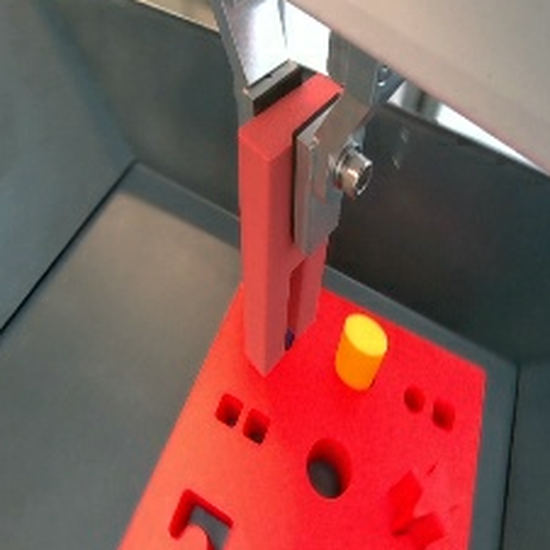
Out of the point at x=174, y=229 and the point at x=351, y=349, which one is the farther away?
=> point at x=174, y=229
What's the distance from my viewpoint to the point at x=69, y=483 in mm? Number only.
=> 330
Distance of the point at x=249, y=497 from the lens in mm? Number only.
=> 285
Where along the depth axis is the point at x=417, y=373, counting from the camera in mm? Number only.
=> 333
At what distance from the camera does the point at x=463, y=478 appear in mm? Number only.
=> 297
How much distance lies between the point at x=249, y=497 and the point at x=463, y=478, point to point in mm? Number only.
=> 169
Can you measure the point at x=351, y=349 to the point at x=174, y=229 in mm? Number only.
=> 256
